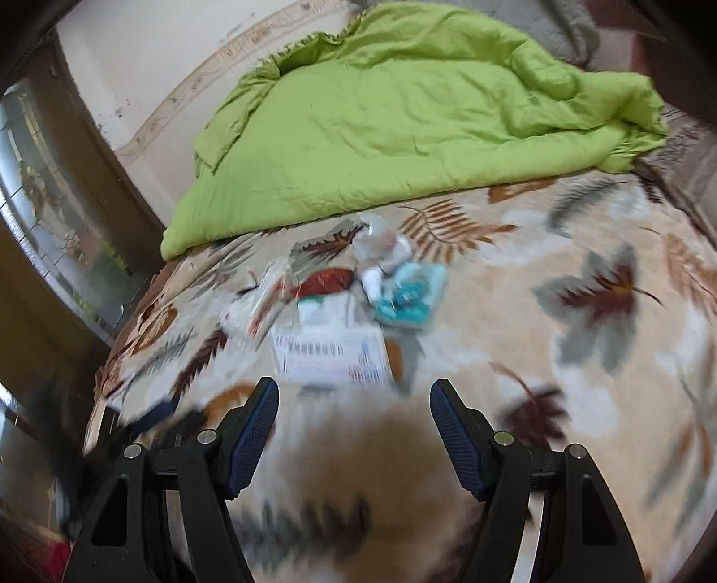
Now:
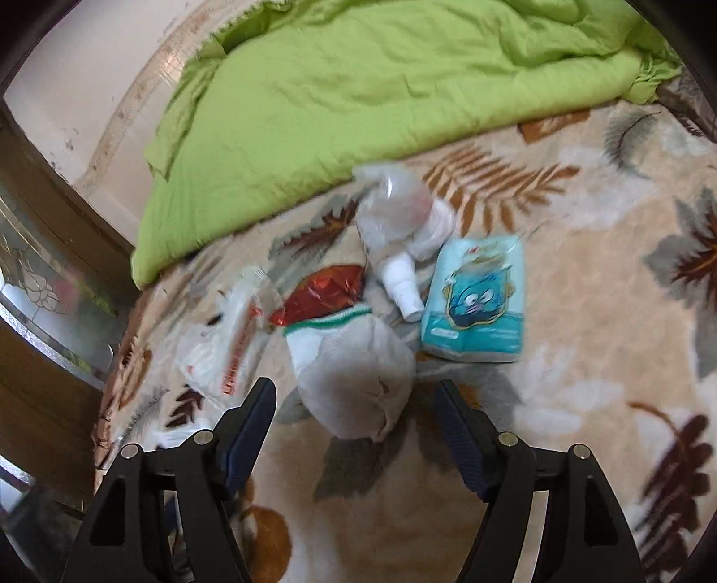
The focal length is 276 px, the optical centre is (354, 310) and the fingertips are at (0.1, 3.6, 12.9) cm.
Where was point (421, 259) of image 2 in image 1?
[386, 272]
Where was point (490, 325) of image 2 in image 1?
[412, 310]
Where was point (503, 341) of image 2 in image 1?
[418, 318]
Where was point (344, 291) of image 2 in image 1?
[339, 283]
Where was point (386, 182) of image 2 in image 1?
[369, 226]
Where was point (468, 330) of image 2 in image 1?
[401, 310]
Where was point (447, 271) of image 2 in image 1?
[398, 279]
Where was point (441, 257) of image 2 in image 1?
[397, 271]
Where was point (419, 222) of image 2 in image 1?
[387, 251]
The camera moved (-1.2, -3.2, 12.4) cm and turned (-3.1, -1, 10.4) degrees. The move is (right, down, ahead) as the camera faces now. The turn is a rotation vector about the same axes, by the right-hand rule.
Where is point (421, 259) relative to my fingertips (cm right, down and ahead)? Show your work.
Match in image 1: (386, 272)
Lens distortion: small
Corrected for the turn = (386, 272) rotated by (3.1, 1, -10.4) degrees = (382, 251)
Disparity in x = 382 − 421 = -39 px
Pixels from centre = 382 − 354 = 28 px
Depth = (focal length × move right − pixels from centre × move ahead) / disparity = (276 × (-1.2) − 28 × 12.4) / (-39) = (-331.2 − 347.2) / (-39) = -678.4 / (-39) = 17.4 cm
Right of the camera ≈ 4.4 cm
Down from the camera ≈ -3.3 cm
Offset = (right, down, depth) − fingertips = (4.4, -3.3, 17.4) − (0.1, 3.6, 12.9) = (4.3, -6.9, 4.5) cm
Would closing now pinch that exact spot? no
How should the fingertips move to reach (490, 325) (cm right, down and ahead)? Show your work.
Match in image 1: (412, 310)
Lens distortion: too large to triangulate
Depth ≈ 12.4 cm
Right of the camera ≈ 6.7 cm
Down from the camera ≈ 0.8 cm
Offset = (right, down, depth) − fingertips = (6.7, 0.8, 12.4) − (0.1, 3.6, 12.9) = (6.6, -2.8, -0.5) cm
Would closing now pinch that exact spot? no
